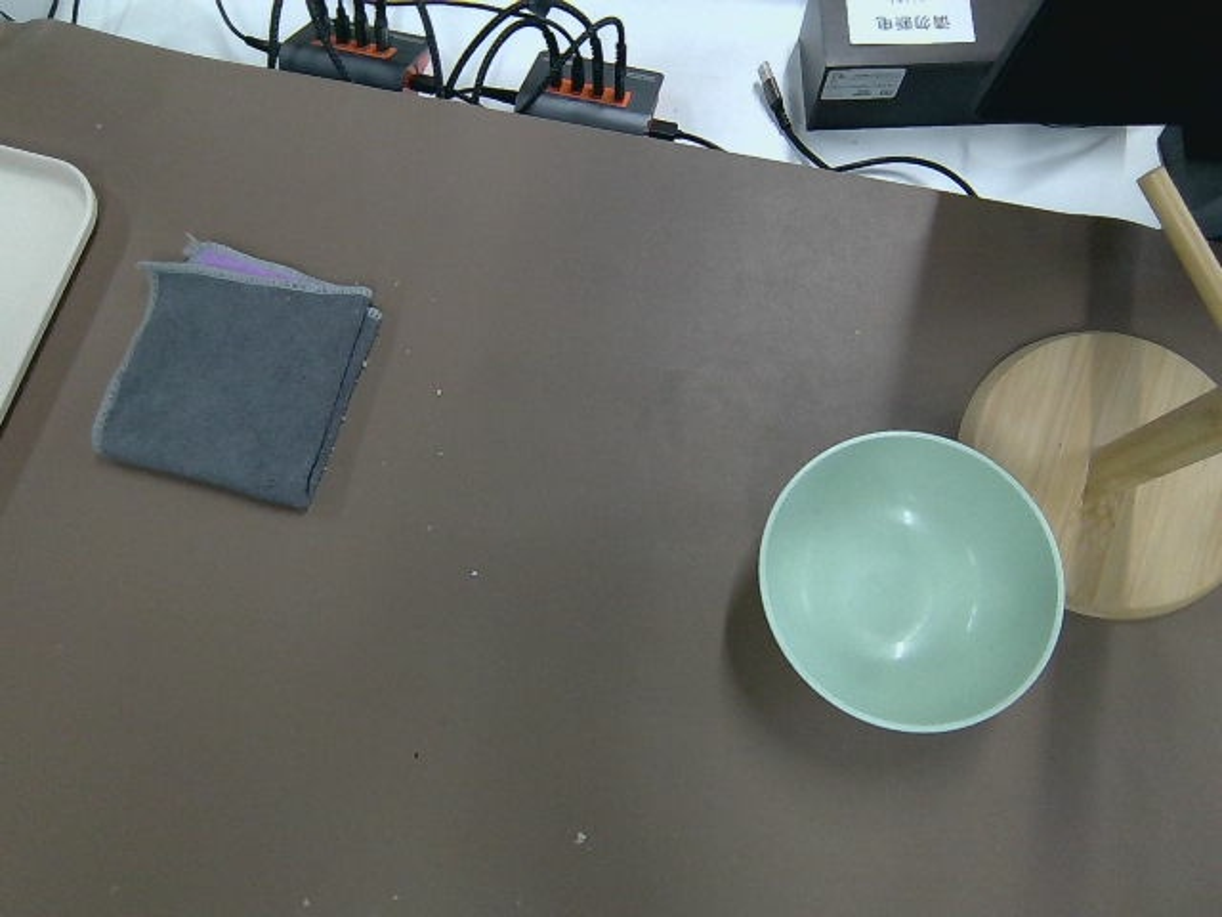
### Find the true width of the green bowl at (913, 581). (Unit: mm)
133 millimetres

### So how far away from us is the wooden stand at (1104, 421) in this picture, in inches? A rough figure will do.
18 inches

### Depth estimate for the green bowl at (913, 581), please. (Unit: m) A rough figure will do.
0.44 metres

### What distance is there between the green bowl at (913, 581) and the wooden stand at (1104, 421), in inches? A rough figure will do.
5 inches

